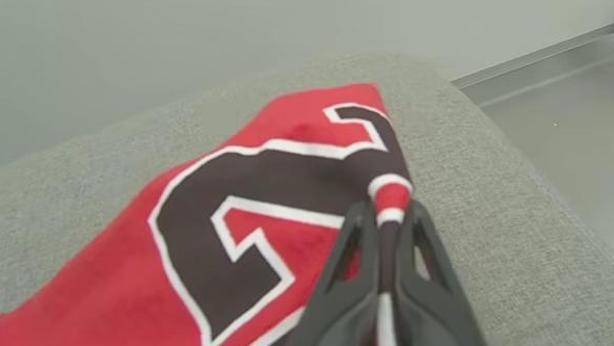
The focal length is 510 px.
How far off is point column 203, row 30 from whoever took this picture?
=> 63.1 cm
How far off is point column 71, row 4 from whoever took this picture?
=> 57.6 cm
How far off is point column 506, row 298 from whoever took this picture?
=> 19.5 cm
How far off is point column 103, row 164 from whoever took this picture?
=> 30.6 cm
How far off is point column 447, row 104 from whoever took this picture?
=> 30.1 cm
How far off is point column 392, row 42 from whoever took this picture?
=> 70.3 cm
